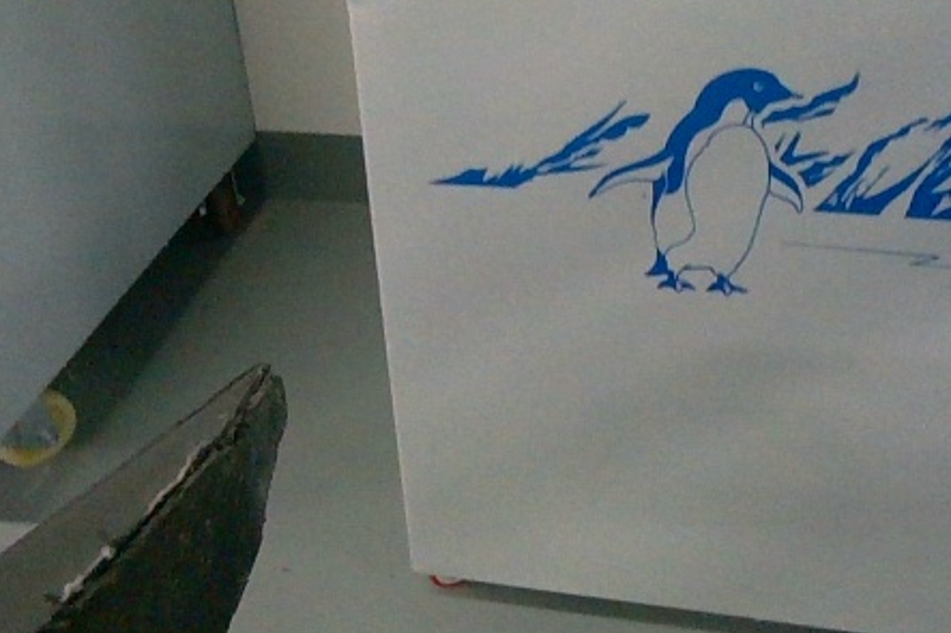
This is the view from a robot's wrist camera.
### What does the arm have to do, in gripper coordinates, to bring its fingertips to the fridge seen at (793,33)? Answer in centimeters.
9.7 cm to the right / 4.4 cm down / 28.0 cm forward

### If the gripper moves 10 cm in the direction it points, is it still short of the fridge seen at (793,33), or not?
Yes

